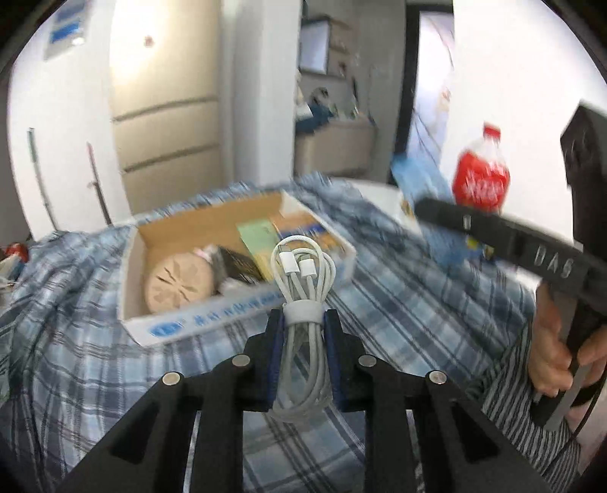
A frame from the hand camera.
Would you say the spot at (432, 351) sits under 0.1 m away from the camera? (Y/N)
N.
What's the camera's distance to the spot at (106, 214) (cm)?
93.3 cm.
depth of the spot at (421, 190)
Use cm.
13.3 cm.
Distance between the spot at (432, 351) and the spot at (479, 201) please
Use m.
0.224 m.
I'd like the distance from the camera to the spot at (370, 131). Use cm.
163.8 cm.
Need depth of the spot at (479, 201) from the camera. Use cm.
25.8 cm.
